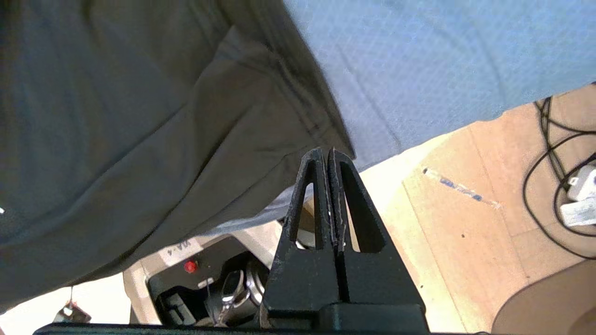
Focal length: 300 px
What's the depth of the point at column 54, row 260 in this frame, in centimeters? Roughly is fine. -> Roughly 33 centimeters
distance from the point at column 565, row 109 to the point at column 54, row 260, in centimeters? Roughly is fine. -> Roughly 100 centimeters
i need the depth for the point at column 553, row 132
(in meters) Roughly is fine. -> Roughly 0.71 meters
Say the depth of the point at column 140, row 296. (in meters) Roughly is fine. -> Roughly 0.71 meters
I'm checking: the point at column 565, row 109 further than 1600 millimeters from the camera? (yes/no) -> No
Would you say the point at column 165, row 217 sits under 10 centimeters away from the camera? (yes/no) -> No
